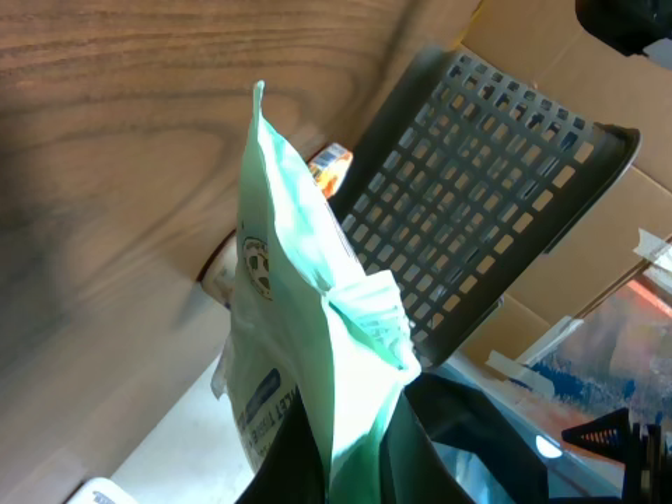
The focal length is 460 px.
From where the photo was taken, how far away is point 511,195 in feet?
1.83

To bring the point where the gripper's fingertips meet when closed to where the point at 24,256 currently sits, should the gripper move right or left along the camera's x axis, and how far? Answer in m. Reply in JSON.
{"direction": "left", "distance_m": 0.098}

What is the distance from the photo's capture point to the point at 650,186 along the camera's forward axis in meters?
0.89

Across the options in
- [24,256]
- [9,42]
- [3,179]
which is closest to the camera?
[9,42]

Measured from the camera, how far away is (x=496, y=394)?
49.35 inches

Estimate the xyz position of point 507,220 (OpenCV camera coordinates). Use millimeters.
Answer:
(217, -40, 569)

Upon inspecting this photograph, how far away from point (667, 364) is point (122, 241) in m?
1.25

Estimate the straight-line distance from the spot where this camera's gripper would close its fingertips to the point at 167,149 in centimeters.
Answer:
12.9

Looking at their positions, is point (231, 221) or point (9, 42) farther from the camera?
point (231, 221)

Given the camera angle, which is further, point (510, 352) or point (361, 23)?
point (510, 352)

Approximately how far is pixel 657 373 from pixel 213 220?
119.5 centimetres

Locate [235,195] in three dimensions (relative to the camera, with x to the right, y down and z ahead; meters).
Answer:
(-0.064, -0.036, 0.291)

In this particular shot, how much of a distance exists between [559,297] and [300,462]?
3.718ft

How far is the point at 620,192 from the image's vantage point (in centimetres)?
91.2

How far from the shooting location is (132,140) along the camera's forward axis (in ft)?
0.50

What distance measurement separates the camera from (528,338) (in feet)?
3.73

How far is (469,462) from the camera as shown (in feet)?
3.49

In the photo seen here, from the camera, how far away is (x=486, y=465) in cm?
108.2

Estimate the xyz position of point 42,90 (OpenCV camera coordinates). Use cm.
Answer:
(-6.9, -3.8, 10.7)

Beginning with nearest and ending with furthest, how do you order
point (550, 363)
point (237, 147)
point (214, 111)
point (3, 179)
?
point (3, 179) → point (214, 111) → point (237, 147) → point (550, 363)

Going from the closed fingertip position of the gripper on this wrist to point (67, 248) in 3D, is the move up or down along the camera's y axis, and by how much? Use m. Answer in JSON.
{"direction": "up", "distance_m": 0.036}

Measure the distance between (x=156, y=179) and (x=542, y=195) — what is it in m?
0.49

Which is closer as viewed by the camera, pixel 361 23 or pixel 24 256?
pixel 24 256

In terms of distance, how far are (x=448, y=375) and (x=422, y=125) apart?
0.87 m

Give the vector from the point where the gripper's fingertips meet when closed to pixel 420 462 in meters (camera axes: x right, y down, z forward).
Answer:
(0.010, -0.006, -0.035)

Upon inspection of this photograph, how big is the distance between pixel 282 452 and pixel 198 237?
0.23 meters

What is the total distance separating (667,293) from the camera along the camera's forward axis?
0.98m
